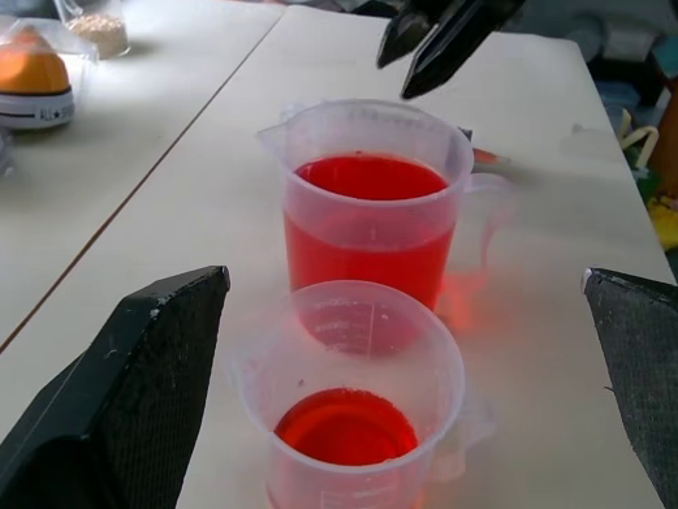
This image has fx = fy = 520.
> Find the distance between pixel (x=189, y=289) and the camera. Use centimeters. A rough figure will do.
About 8 centimeters from the camera.
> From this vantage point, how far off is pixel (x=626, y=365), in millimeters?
I'd estimate 84 millimeters.
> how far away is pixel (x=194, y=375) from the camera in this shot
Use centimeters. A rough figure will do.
It's 8 centimeters away.
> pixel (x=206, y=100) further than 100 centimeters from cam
no
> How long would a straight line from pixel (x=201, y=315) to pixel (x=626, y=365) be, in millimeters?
The distance is about 72 millimeters.
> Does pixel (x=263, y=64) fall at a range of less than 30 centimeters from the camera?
no
